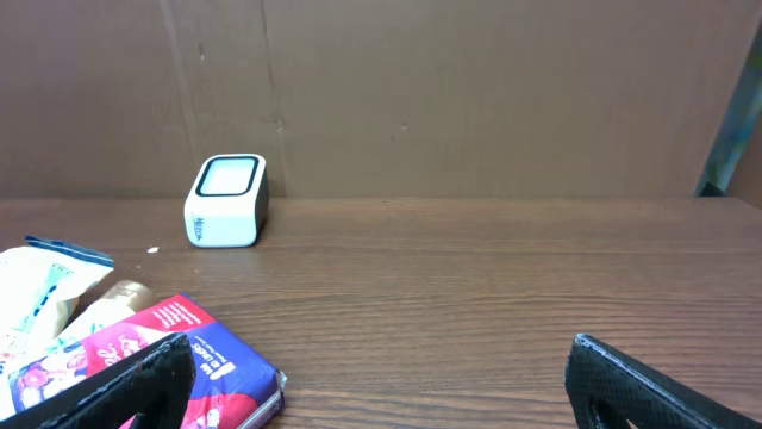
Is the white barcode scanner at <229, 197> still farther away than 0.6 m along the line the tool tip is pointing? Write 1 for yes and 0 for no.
0
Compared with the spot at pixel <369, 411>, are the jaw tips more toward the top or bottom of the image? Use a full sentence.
The jaw tips are nearer the top of the image than the spot at pixel <369, 411>.
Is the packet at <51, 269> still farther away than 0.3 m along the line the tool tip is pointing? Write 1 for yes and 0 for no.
0
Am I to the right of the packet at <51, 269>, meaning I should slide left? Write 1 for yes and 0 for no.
1
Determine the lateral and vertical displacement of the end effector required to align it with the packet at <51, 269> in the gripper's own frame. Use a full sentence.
The in-plane displacement from the gripper axis to the packet at <51, 269> amounts to 30.4 cm to the left and 12.4 cm down.
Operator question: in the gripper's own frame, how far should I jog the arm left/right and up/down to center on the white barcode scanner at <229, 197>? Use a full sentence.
The alignment correction needed for the white barcode scanner at <229, 197> in the gripper frame is 19.3 cm to the left and 11.6 cm down.
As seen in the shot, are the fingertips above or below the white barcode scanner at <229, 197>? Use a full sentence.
In the shot, the fingertips are below the white barcode scanner at <229, 197>.
